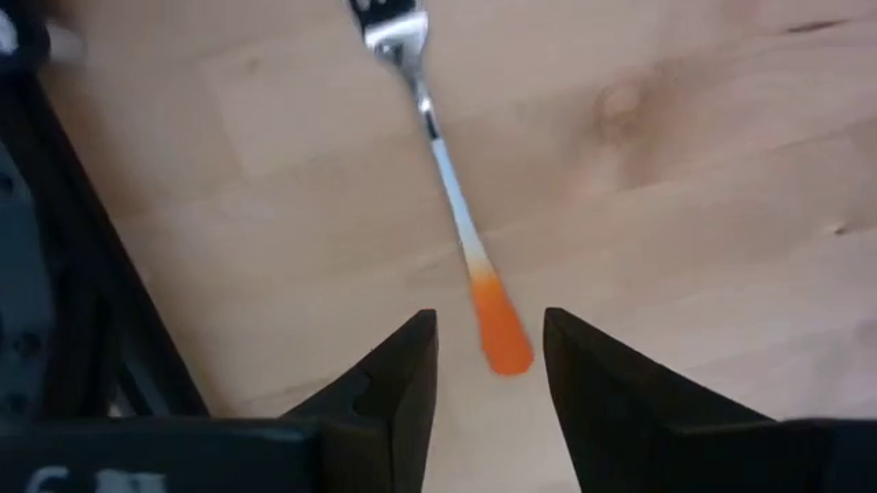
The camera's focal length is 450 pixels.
Query: How far is the fingertip position from the fork at pixel [500, 325]?
[a] 0.086 m
[b] 0.044 m
Result: [a]
